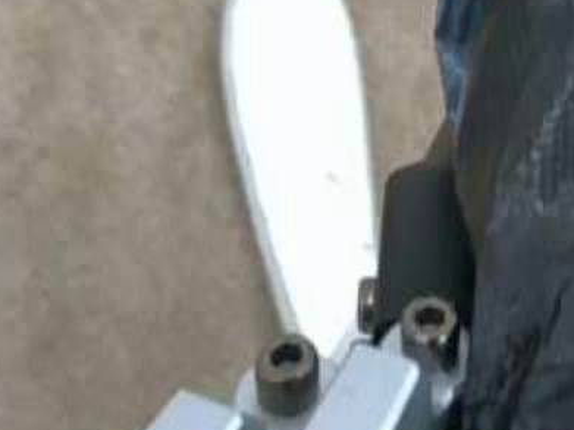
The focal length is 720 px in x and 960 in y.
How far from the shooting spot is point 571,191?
0.090m

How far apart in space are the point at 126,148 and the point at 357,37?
198mm

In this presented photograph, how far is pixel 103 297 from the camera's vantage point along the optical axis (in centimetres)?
48.5

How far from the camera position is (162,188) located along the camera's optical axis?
1.681 feet

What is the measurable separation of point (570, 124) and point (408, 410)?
36mm

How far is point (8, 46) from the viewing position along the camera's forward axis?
503 millimetres

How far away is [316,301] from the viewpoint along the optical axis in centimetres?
50.1

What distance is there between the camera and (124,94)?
0.519 meters

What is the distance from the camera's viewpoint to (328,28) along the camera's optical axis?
0.553 metres

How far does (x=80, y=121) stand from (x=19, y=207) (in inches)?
2.21

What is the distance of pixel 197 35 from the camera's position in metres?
0.548

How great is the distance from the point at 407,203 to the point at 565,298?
39 millimetres

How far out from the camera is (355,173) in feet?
1.745

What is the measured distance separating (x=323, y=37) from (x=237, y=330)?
176mm

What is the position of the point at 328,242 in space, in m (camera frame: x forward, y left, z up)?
(0.511, -0.031, -0.014)

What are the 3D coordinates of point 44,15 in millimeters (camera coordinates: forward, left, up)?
(515, 156, 101)

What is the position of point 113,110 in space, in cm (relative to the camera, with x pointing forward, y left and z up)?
(51.5, 11.2, 5.3)
